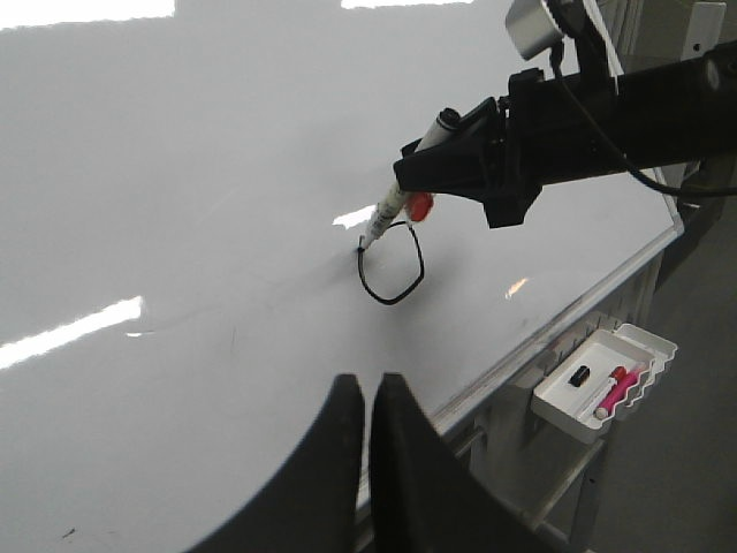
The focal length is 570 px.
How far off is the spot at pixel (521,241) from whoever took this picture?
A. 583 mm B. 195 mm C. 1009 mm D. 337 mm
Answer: A. 583 mm
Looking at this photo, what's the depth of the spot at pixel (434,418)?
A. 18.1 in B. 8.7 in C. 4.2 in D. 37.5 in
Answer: A. 18.1 in
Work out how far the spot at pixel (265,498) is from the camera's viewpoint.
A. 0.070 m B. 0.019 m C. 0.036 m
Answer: A. 0.070 m
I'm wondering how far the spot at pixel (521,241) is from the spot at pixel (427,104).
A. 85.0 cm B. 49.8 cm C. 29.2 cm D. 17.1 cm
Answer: D. 17.1 cm
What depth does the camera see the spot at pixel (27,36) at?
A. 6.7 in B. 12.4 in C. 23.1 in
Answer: B. 12.4 in
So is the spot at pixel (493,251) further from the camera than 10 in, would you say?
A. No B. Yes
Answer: B. Yes
